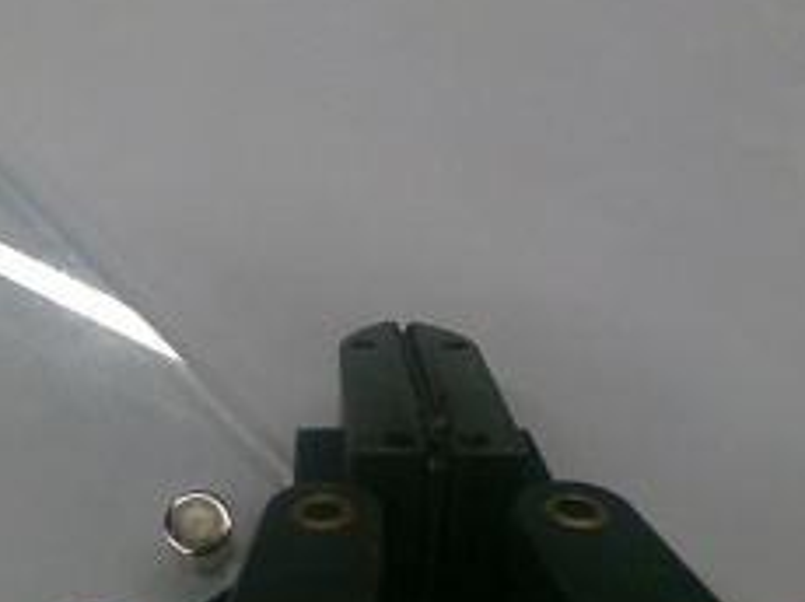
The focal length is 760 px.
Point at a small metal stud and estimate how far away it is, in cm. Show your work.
Location: (197, 530)
Endpoints: (179, 501), (223, 560)
Span in the image = √((223 − 179)² + (560 − 501)²) = 74 px
True span ≈ 1.0 cm
Depth = focal length × true span ÷ span in the image = 760 × 1.0 ÷ 74 = 10.3 cm
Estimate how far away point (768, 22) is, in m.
0.176
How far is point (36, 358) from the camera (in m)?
0.117
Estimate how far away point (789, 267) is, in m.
0.142
